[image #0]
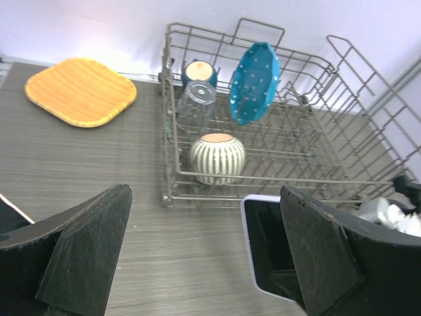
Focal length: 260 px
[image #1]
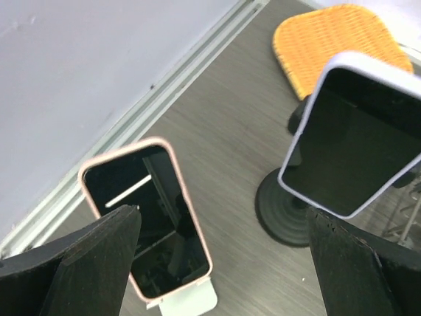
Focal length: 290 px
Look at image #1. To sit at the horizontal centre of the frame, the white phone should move left.
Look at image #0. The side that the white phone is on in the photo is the right.
